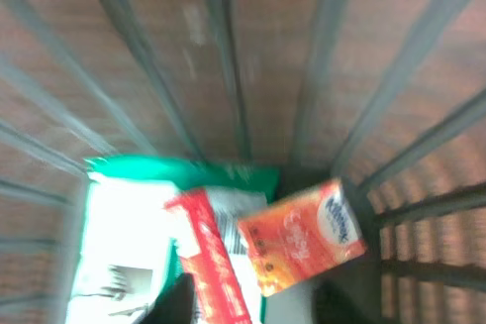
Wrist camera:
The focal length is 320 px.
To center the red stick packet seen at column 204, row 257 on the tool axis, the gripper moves 35 millimetres to the left and 74 millimetres down.
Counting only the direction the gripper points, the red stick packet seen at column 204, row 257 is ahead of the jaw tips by 105 millimetres.
